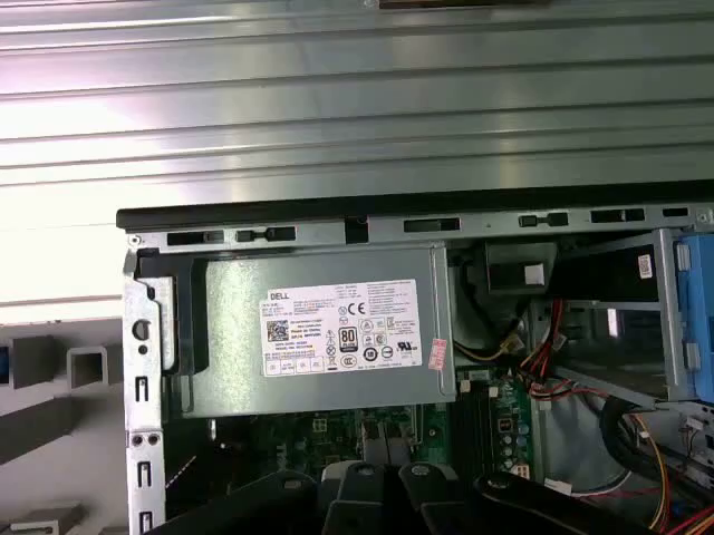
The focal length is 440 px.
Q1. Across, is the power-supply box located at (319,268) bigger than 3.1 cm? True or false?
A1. True

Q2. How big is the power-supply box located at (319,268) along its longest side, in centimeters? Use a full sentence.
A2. At its longest, the power-supply box located at (319,268) measures roughly 11.7 cm.

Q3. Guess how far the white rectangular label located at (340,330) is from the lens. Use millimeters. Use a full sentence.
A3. Relative to the camera, the white rectangular label located at (340,330) sits at a depth of 216 mm.

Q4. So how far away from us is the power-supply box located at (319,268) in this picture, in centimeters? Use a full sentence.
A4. The power-supply box located at (319,268) sits 21.7 cm from the camera.

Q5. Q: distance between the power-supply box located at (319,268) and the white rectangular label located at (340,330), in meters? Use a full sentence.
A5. Going straight from the power-supply box located at (319,268) to the white rectangular label located at (340,330) covers 0.032 m.

